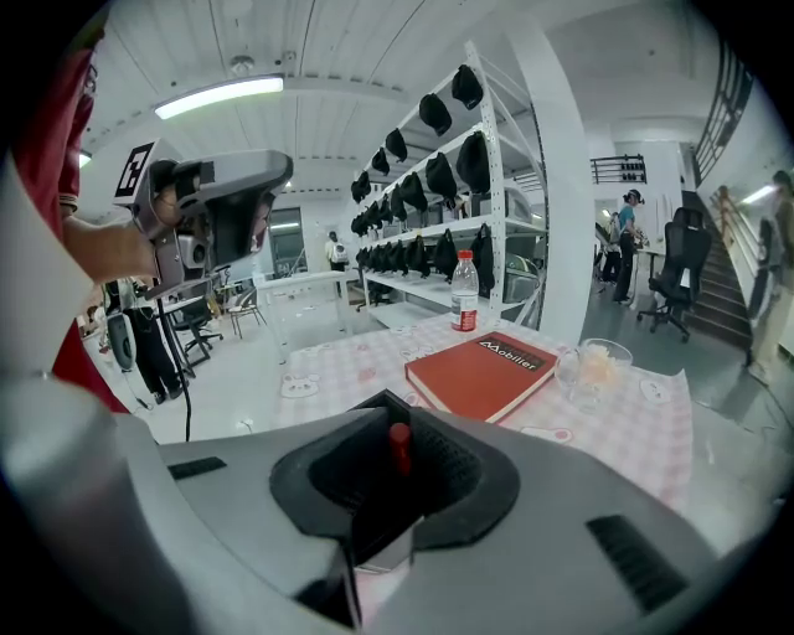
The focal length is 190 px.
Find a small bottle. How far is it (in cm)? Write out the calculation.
Location: (464, 278)
Edge pixels: (465, 249), (465, 330)
Size in pixels = 330 - 249 = 81 px
True size ≈ 19.2 cm
Depth = focal length × true size / size in pixels = 190 × 19.2 / 81 = 45.0 cm
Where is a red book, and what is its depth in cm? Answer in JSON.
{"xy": [480, 377], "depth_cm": 28.3}
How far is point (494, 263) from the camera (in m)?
0.712
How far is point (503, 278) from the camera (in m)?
0.734
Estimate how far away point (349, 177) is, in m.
3.749
